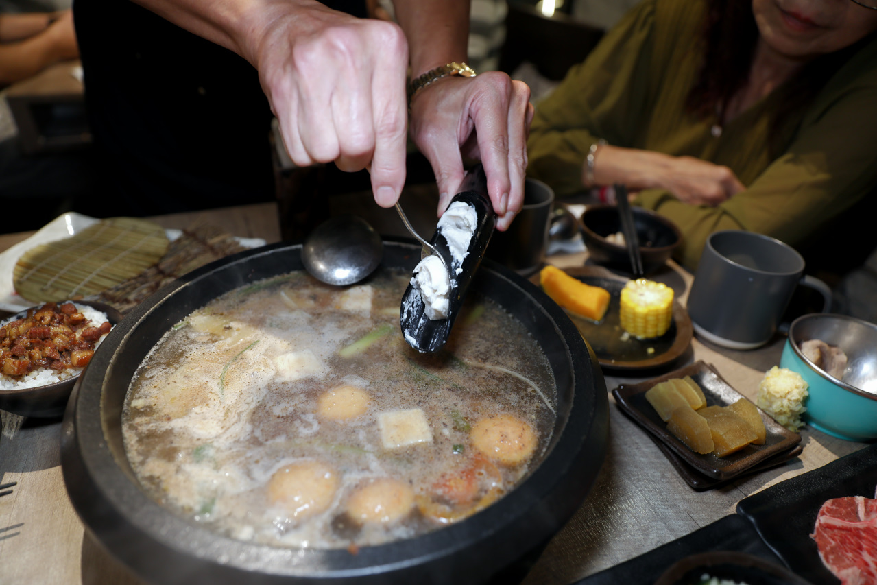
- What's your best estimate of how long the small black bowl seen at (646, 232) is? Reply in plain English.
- The estimate for the length of the small black bowl seen at (646, 232) is 4.3 in.
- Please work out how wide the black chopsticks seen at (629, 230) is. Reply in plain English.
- The real-world width of the black chopsticks seen at (629, 230) is close to 0.6 in.
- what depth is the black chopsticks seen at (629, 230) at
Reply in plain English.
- The camera sees the black chopsticks seen at (629, 230) at a depth of 24.4 in.
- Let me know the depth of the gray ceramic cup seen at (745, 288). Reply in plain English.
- The camera is separated from the gray ceramic cup seen at (745, 288) by 19.5 in.
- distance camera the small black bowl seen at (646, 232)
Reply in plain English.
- The range from the camera to the small black bowl seen at (646, 232) is 26.4 in.
